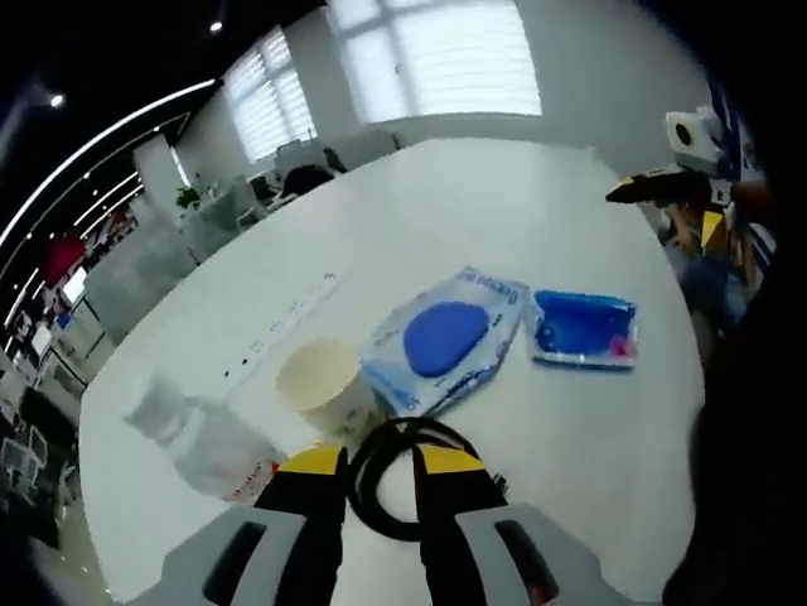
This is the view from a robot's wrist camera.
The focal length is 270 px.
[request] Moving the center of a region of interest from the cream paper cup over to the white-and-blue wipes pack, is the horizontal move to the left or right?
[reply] Right.
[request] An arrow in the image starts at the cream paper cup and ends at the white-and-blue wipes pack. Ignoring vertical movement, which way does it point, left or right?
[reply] Right.
